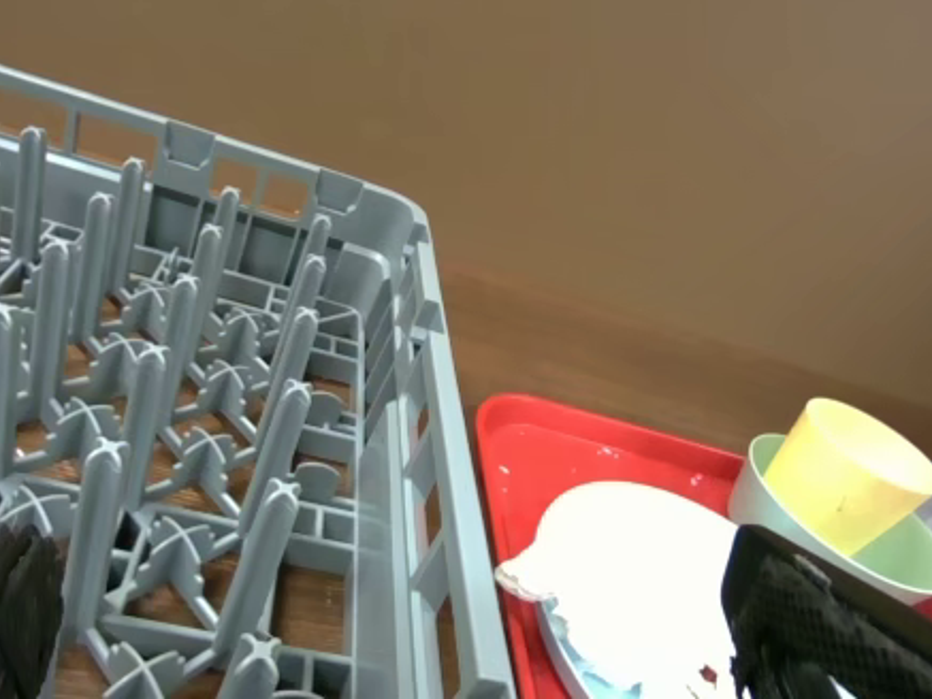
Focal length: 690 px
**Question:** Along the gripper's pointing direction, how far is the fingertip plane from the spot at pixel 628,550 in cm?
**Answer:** 20.2 centimetres

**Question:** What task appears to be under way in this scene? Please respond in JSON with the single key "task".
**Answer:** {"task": "clearing tableware from a tray into a dish rack"}

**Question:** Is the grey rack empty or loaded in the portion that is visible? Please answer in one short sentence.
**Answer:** The visible portion of the grey rack is empty.

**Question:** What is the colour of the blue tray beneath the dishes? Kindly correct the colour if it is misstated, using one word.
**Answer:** Red.

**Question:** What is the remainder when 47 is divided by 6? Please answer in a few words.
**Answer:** The remainder is 5.

